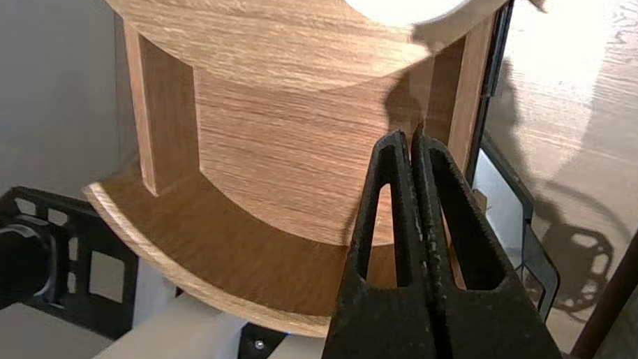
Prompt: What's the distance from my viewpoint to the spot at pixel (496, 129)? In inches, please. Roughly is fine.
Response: 32 inches

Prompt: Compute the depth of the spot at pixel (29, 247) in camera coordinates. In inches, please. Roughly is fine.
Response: 22 inches

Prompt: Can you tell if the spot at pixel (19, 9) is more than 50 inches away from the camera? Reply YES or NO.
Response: NO

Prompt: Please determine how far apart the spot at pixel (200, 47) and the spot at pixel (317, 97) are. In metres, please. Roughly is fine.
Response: 0.12 metres

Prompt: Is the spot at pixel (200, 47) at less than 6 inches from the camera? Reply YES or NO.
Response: NO

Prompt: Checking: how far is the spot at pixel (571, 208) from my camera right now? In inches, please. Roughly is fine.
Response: 32 inches

